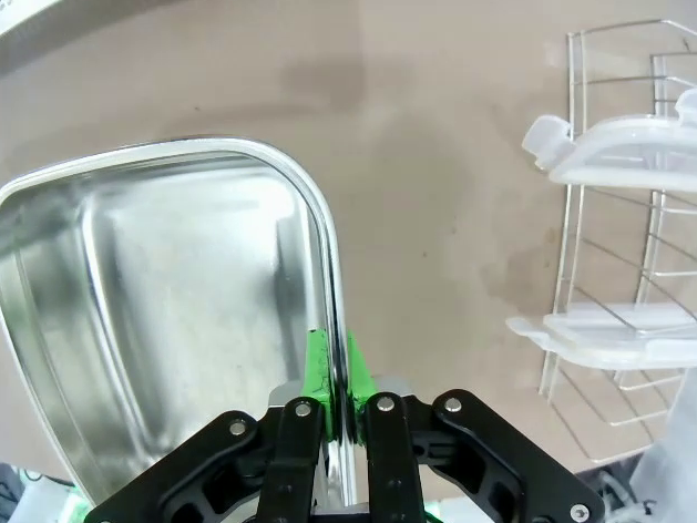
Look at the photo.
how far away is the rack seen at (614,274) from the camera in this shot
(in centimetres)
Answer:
Roughly 27.5 cm.
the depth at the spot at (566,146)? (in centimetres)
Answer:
16.8 cm, roughly.
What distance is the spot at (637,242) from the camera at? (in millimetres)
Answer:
I'd say 267 mm.
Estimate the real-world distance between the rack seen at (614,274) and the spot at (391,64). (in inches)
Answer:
About 9.2 in, straight-line.
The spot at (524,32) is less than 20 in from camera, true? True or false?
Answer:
true
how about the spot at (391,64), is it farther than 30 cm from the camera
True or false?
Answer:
false
